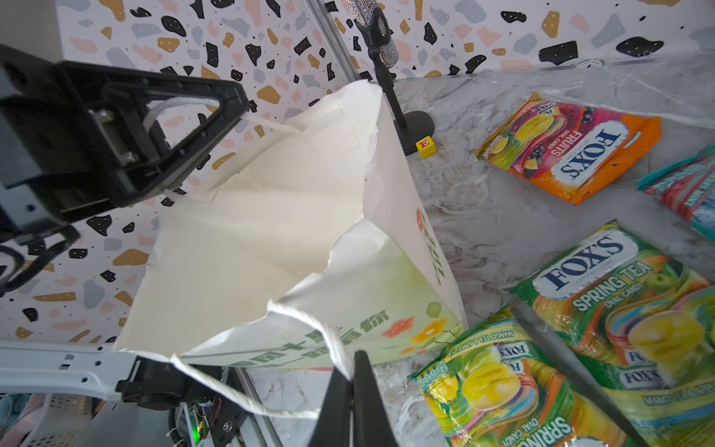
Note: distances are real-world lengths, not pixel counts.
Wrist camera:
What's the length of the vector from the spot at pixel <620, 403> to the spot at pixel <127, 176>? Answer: approx. 37.7 centimetres
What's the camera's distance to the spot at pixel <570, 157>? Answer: approx. 32.1 centimetres
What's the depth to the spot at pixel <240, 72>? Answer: approx. 61.8 centimetres
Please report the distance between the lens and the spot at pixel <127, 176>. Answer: approx. 13.0 centimetres
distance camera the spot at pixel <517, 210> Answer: approx. 34.6 centimetres
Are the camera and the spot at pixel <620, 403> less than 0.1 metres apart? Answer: no
